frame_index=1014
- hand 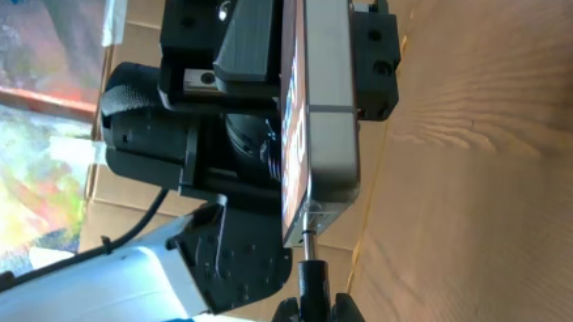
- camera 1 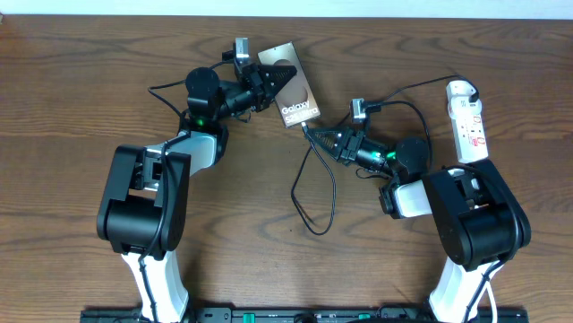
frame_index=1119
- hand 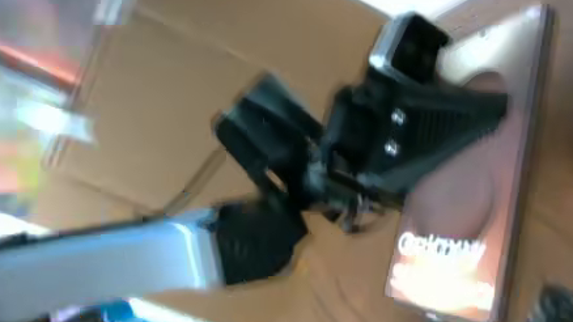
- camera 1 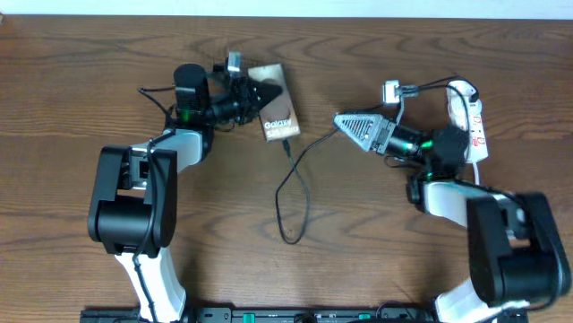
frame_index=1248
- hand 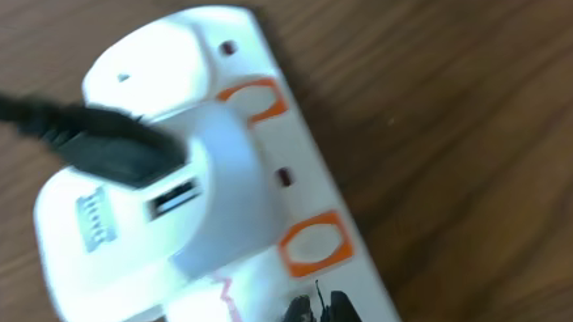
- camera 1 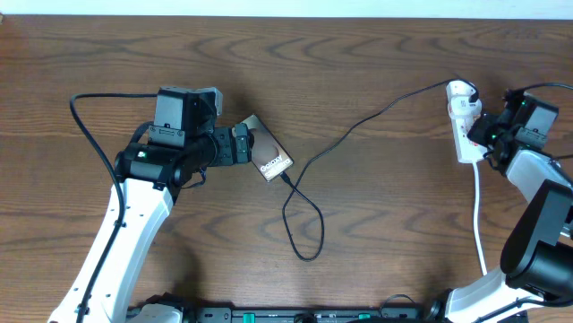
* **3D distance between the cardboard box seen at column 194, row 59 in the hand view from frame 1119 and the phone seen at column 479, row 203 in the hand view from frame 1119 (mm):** 799
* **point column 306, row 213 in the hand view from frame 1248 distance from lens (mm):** 132
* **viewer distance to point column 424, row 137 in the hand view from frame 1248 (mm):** 154
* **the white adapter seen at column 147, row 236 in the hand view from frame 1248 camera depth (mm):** 106
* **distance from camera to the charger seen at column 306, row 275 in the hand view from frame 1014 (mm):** 93
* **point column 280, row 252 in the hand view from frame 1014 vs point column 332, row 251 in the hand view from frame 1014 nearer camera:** point column 280, row 252 in the hand view from frame 1014
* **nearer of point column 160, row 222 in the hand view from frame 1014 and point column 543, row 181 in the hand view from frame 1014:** point column 543, row 181 in the hand view from frame 1014
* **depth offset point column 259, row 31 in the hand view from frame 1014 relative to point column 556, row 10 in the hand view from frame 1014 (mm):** -181
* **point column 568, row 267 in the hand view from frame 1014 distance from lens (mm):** 247
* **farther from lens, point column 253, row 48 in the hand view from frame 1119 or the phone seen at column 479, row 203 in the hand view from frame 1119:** point column 253, row 48 in the hand view from frame 1119
